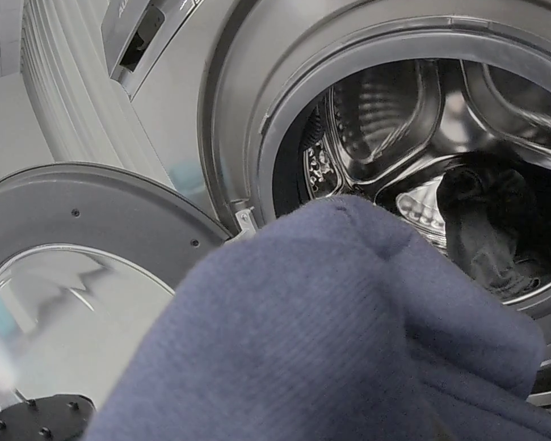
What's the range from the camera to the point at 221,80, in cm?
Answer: 24.6 centimetres
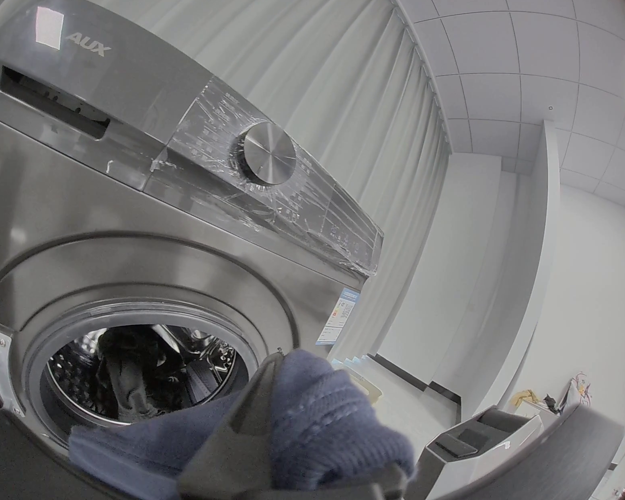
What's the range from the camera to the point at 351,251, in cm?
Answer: 32.2 centimetres
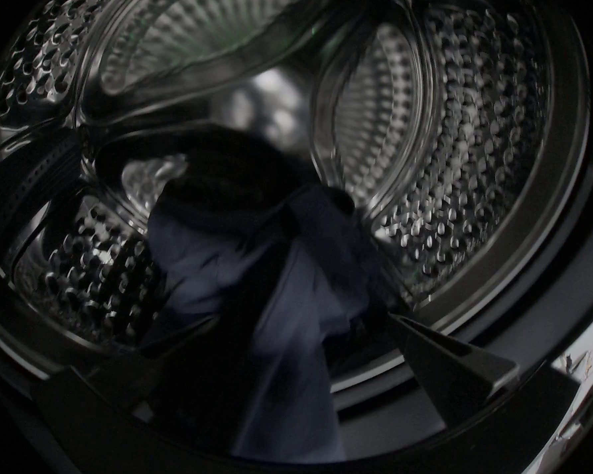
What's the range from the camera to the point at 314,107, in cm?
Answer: 15.1 centimetres
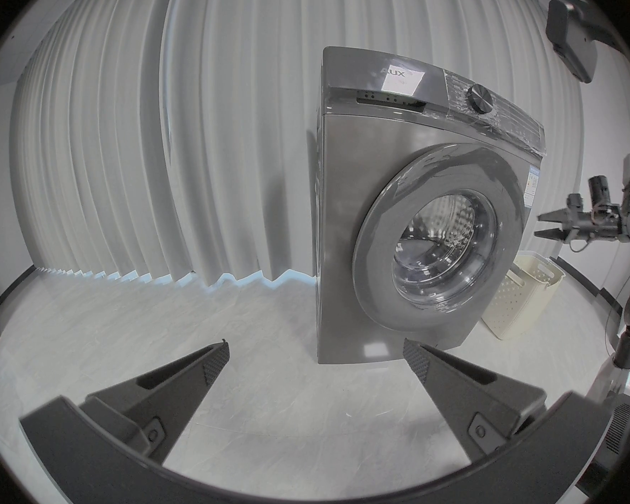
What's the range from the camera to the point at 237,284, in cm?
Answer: 101.2 centimetres
